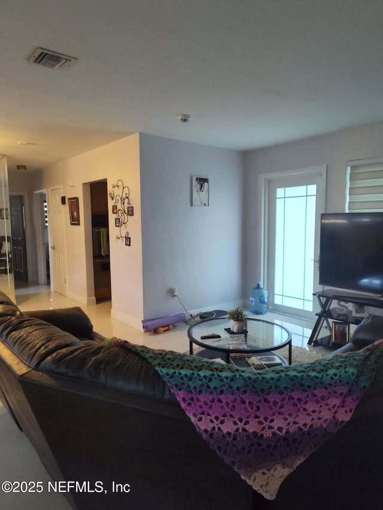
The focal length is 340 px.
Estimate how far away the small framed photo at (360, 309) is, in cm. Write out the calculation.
Endpoints: (352, 311), (367, 311)
Real size ≈ 15.7 cm
Apparent size = 367 − 352 = 15 px
Distance from the camera = focal length × real size / apparent size = 340 × 15.7 / 15 = 355.9 cm
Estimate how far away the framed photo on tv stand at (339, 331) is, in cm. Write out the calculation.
Endpoints: (340, 321), (340, 345)
Real size ≈ 24.7 cm
Apparent size = 345 − 321 = 24 px
Distance from the camera = focal length × real size / apparent size = 340 × 24.7 / 24 = 349.9 cm
